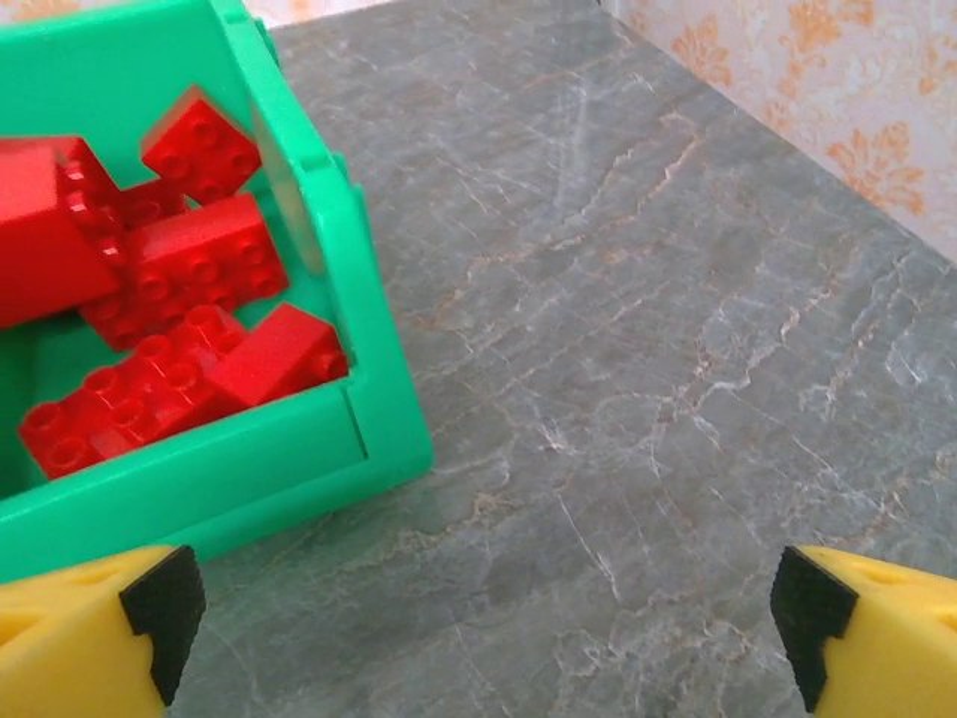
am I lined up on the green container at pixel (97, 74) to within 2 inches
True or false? false
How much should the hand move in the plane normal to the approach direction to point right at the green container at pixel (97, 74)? 5.2 inches to the left, then 2.8 inches up
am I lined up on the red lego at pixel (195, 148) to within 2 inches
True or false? false
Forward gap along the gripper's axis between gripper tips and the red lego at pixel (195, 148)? about 6.2 inches
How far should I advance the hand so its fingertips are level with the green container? about 5.9 inches
